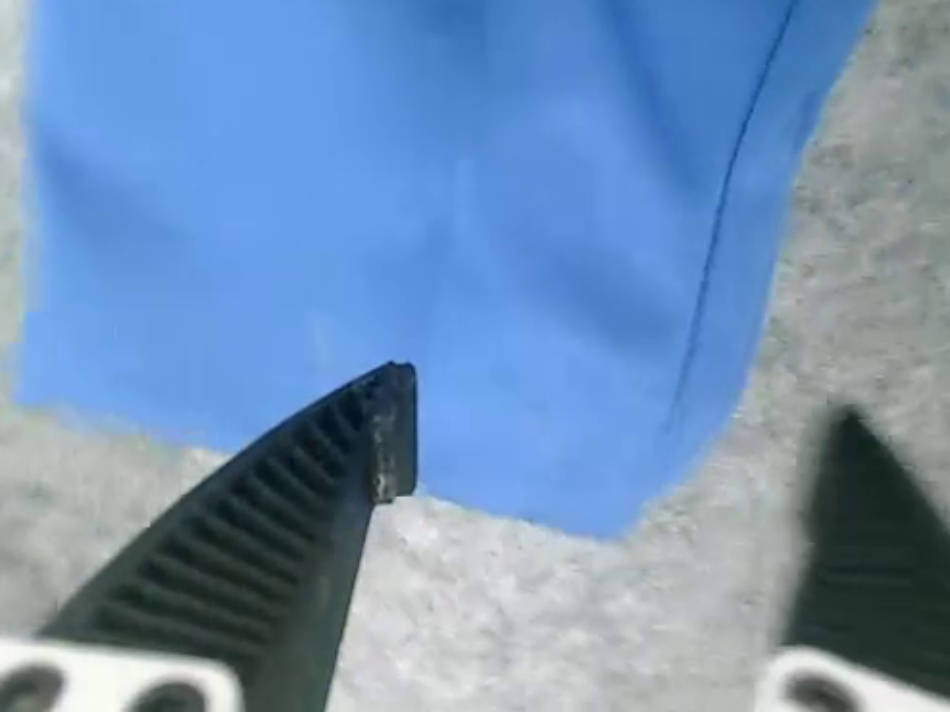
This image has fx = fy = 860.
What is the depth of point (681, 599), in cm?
22.5
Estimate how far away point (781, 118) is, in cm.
17.6
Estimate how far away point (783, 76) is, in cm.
17.3
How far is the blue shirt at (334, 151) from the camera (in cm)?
18.1
